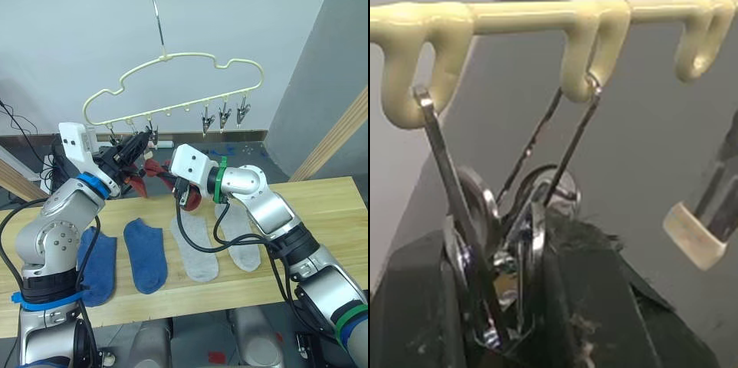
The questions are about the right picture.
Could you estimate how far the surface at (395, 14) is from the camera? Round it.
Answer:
Roughly 9 cm.
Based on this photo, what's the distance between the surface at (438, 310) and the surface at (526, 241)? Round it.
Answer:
Roughly 2 cm in a straight line.
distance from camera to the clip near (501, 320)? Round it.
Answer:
9 cm from the camera.
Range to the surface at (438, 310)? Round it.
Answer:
I'd estimate 8 cm.
